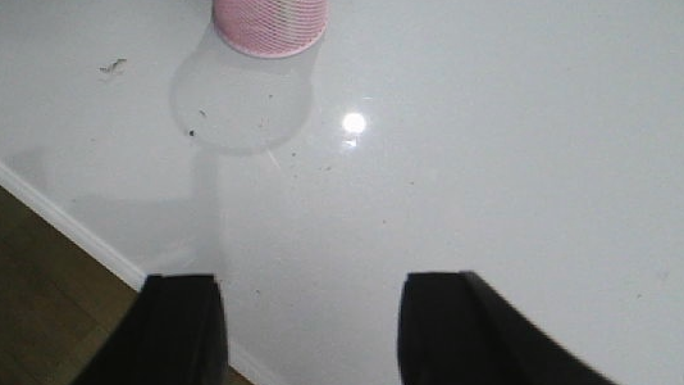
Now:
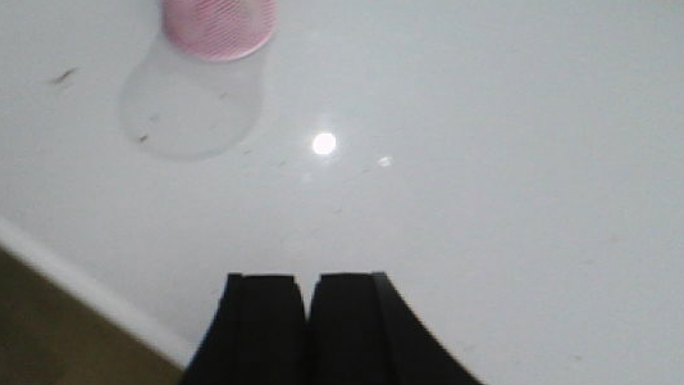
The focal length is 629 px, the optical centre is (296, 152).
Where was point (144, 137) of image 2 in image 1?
[191, 130]
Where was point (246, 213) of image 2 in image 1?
[285, 212]
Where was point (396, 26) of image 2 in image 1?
[443, 32]
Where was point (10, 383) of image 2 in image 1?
[42, 333]
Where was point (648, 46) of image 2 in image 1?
out of view
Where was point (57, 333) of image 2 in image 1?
[88, 289]
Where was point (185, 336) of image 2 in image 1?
hidden
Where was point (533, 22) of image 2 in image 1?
[583, 36]
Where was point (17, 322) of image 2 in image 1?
[51, 276]
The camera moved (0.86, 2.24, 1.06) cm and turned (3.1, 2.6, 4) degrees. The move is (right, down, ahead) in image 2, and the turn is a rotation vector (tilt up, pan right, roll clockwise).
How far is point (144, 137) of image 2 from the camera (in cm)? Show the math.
Match in image 1: (191, 130)
Lens distortion: small
Corrected for the turn = (191, 130) rotated by (-3.1, -2.6, -4) degrees = (161, 172)
Parallax in y = 172 − 137 = 35 px
Pixels from centre = 172 − 152 = 20 px
Depth = (focal length × move down − pixels from centre × move ahead) / parallax = (629 × 2.24 − 20 × 1.06) / 35 = (1408.96 − 21.2) / 35 = 1387.76 / 35 = 39.7 cm
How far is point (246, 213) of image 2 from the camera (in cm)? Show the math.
Match in image 1: (285, 212)
Lens distortion: small
Corrected for the turn = (285, 212) rotated by (-3.1, -2.6, -4) degrees = (262, 248)
Parallax in y = 248 − 213 = 35 px
Pixels from centre = 248 − 152 = 96 px
Depth = (focal length × move down − pixels from centre × move ahead) / parallax = (629 × 2.24 − 96 × 1.06) / 35 = (1408.96 − 101.76) / 35 = 1307.2 / 35 = 37.3 cm
